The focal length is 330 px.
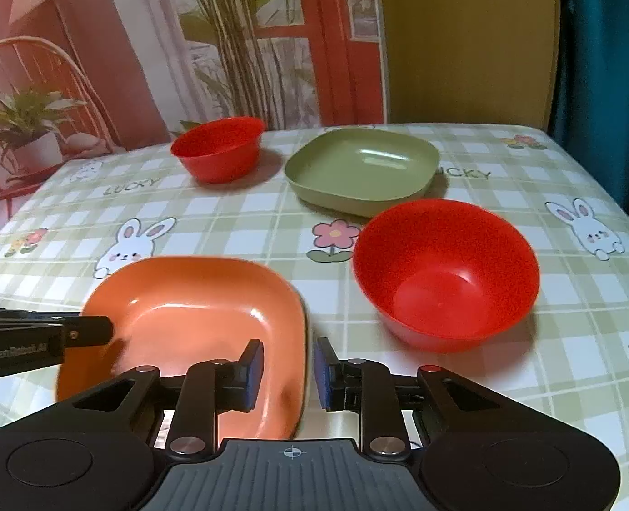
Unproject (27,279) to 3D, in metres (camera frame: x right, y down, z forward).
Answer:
(-0.353, 0.027, 0.311)

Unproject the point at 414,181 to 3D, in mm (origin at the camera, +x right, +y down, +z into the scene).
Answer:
(107, -79, 349)

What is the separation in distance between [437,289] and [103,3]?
0.616 m

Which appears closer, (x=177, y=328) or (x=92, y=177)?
(x=177, y=328)

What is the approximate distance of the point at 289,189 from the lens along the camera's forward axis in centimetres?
36.3

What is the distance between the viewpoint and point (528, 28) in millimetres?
379

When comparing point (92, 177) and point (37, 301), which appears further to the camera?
point (92, 177)

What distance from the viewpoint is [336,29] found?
42.9cm

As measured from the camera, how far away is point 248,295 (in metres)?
0.218

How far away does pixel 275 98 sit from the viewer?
0.522 meters

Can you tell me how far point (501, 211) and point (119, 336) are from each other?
0.348 meters

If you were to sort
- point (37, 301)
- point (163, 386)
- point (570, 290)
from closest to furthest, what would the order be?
point (163, 386) < point (570, 290) < point (37, 301)

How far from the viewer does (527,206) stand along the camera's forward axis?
30.4 cm

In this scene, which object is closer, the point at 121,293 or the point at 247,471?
the point at 247,471

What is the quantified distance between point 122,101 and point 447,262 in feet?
1.980

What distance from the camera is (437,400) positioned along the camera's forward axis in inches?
2.77

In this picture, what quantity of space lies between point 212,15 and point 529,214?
0.503 metres

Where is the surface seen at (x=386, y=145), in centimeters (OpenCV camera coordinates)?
(8.7, -13.0, 38.2)

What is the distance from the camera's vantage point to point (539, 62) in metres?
0.410

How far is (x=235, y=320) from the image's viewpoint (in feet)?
0.701

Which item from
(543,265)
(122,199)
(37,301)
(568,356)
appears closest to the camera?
(568,356)

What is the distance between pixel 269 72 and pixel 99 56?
308mm
